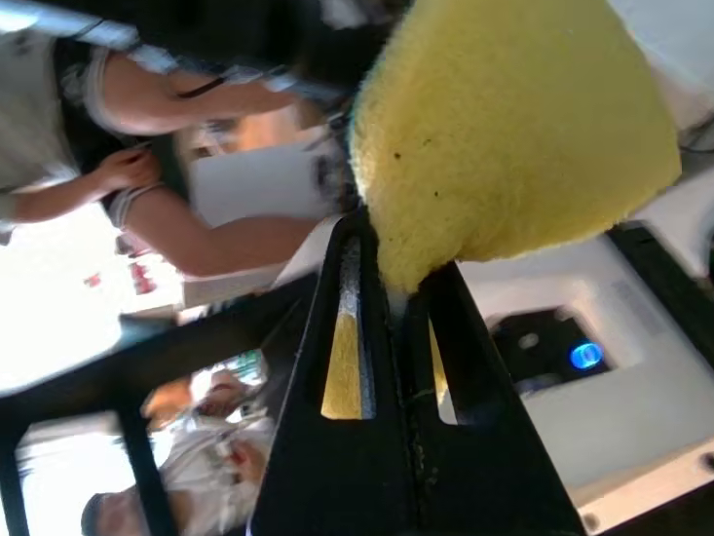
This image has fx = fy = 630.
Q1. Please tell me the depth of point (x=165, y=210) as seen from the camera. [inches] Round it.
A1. 57 in

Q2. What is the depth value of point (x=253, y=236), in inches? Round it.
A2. 62 in

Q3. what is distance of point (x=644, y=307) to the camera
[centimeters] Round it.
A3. 40 cm

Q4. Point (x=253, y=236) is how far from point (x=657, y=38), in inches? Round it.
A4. 51 in

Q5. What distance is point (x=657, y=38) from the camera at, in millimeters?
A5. 326 mm

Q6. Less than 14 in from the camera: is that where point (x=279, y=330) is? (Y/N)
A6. Y

